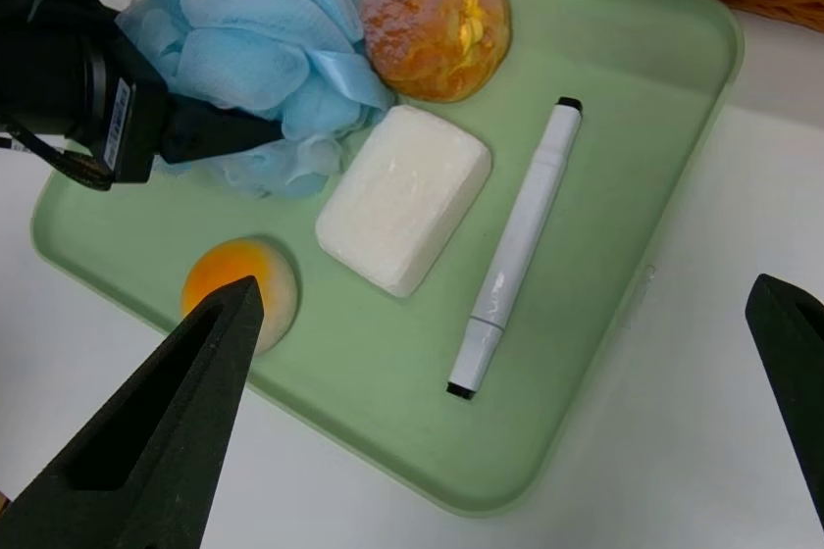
> Can you estimate how wide the soap bar seen at (409, 185) actually is?
(A) 6.3 centimeters
(B) 12.7 centimeters
(A)
> What's the z-distance of the white marker pen seen at (488, 321) from the camera?
(A) 54.1 centimeters
(B) 29.5 centimeters
(C) 16.1 centimeters
(B)
> What is the true 3D distance from the white marker pen seen at (488, 321) to the soap bar seen at (409, 185)?
(A) 4.9 centimeters
(B) 19.2 centimeters
(C) 7.7 centimeters
(D) 12.2 centimeters
(C)
